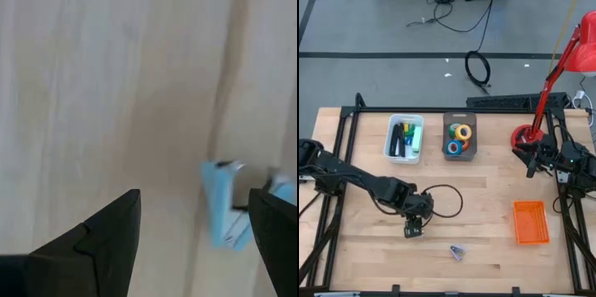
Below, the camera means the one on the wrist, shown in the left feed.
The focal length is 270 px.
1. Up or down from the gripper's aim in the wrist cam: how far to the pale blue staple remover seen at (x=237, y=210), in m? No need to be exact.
0.03 metres down.
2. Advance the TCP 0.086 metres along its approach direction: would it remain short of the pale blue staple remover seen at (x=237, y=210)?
Nope.
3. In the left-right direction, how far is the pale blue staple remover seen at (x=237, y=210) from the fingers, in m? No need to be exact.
0.03 metres right.
